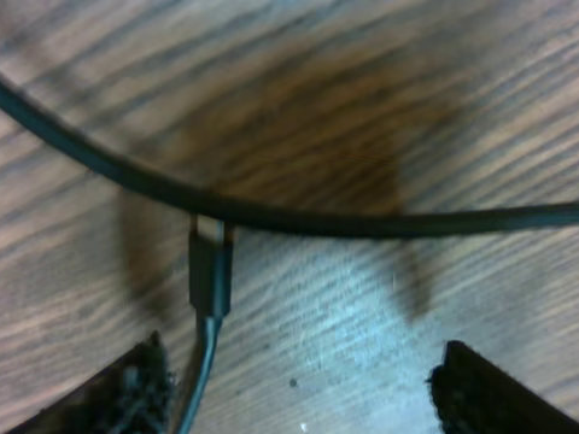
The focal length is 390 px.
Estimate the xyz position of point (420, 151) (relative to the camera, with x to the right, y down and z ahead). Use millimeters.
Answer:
(31, -16, 91)

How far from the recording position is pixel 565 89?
85 millimetres

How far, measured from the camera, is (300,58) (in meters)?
0.084

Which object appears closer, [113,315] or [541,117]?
[541,117]

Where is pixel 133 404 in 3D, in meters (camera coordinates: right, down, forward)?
(-0.030, 0.036, 0.076)

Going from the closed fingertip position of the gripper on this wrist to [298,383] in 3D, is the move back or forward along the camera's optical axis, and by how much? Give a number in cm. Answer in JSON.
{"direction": "forward", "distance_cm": 2.3}

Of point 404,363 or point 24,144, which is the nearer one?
point 24,144

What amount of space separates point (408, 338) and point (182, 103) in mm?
87

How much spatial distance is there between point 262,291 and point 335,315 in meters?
0.022

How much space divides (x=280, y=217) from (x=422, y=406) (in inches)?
3.07

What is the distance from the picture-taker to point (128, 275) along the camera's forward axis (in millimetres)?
105

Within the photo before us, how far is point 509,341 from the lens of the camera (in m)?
0.111

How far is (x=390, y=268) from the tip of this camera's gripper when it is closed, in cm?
3.1

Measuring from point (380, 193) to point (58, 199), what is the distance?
3.08 inches

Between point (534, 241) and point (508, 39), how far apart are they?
0.051m

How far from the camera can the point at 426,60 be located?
0.274ft

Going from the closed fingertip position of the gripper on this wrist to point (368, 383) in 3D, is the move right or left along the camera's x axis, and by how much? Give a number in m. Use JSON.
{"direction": "right", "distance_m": 0.019}

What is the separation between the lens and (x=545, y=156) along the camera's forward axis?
9.0cm

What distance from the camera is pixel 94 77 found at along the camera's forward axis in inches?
3.42

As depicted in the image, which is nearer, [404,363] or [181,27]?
[181,27]

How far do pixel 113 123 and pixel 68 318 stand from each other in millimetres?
57

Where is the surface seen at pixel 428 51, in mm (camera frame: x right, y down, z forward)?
(30, -36, 83)

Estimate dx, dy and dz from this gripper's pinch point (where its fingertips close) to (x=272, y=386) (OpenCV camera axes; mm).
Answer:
(-11, 17, 24)

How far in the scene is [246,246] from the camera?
10.1cm

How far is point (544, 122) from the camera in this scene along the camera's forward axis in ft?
0.288
